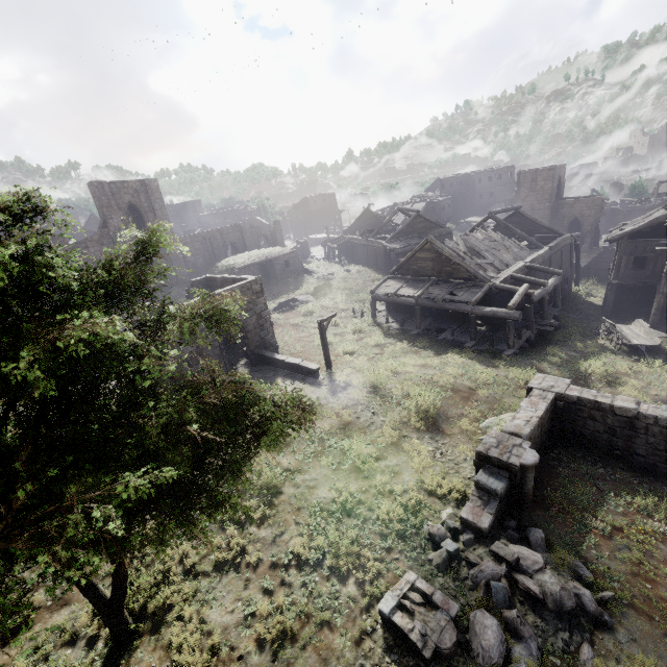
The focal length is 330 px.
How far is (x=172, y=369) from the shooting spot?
215 inches

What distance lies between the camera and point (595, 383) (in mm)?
17469

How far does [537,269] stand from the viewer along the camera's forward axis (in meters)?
24.0

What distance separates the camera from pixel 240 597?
8.84 m

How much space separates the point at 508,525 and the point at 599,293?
31.5 m

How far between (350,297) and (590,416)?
23.4m

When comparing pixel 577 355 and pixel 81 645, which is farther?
pixel 577 355

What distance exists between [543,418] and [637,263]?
79.6 ft

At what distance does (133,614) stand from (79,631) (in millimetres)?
1227

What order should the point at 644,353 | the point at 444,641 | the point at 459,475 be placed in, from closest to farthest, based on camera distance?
1. the point at 444,641
2. the point at 459,475
3. the point at 644,353

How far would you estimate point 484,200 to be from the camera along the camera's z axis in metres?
61.4

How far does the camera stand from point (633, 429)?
11914mm

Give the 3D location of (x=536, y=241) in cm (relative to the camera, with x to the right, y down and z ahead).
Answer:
(1686, -767, 2773)

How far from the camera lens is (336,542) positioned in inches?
384

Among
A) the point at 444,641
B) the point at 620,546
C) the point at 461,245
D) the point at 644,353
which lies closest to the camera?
the point at 444,641

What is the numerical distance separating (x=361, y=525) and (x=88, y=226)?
68685 mm

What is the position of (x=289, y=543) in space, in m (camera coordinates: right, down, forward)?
(-1.34, 6.37, 10.11)

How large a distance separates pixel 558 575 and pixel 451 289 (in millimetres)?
17670

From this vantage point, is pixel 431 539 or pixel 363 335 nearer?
pixel 431 539

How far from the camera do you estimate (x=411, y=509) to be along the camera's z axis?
11.1 meters

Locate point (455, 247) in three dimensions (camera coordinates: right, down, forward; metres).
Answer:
(9.09, -6.38, 24.75)

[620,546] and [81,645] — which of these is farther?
[620,546]

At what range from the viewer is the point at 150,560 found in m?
9.87
